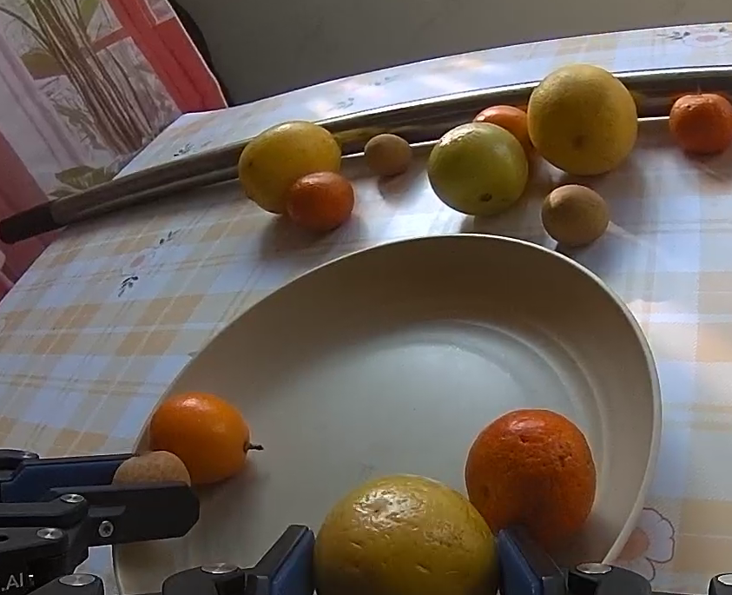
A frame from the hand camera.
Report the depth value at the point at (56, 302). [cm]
47.8 cm
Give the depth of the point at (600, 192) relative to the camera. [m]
0.303 m
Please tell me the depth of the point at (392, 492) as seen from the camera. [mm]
128 mm
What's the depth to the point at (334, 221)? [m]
0.367 m
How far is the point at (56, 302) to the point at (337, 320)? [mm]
302 mm
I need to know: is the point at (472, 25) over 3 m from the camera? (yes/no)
no
